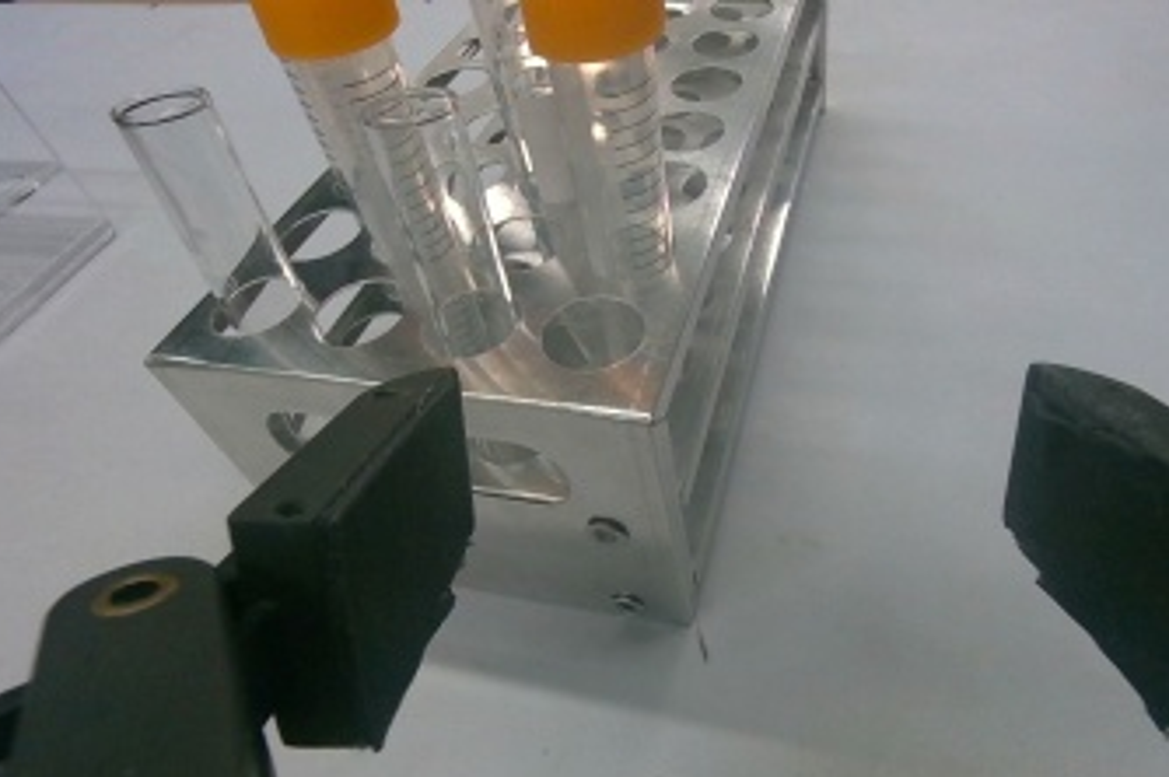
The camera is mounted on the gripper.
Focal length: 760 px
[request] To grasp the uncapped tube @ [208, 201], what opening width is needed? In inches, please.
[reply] 0.6 in
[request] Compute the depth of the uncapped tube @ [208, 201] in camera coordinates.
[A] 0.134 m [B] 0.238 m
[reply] [A] 0.134 m
